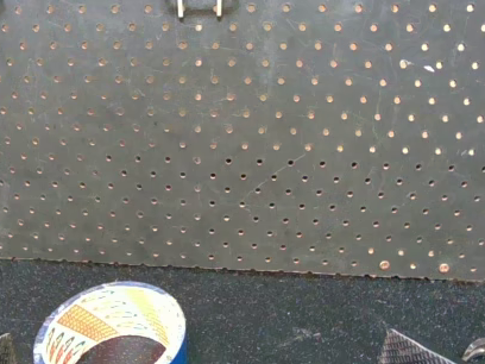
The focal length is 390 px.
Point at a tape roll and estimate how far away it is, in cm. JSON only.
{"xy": [109, 343], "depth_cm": 29.0}
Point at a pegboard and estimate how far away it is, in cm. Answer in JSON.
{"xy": [313, 136], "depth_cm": 30.9}
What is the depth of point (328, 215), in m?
0.331
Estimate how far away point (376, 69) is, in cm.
28.8
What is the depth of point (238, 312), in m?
0.316
